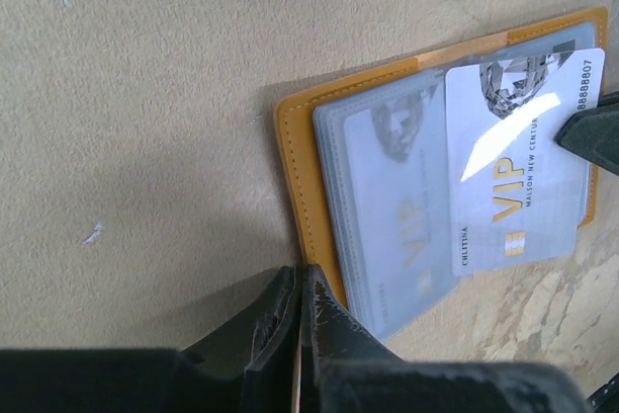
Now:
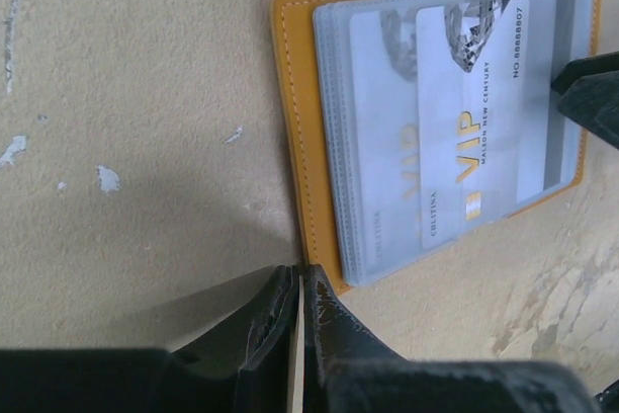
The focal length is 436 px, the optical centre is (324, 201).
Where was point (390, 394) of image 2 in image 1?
on the gripper
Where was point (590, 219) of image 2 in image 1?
hidden
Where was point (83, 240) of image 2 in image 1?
out of view
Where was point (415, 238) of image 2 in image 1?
hidden
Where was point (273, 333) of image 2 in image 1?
on the gripper
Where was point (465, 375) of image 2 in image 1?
on the gripper
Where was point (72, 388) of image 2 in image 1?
on the gripper
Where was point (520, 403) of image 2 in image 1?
on the gripper
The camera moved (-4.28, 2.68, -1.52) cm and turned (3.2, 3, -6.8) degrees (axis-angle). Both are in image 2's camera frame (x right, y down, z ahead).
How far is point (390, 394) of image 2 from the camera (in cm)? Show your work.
Match in image 1: it moves with the camera, so can't triangulate
Depth ≈ 3.1 cm
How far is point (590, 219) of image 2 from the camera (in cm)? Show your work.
Match in image 1: hidden, so can't triangulate
Depth ≈ 24.9 cm
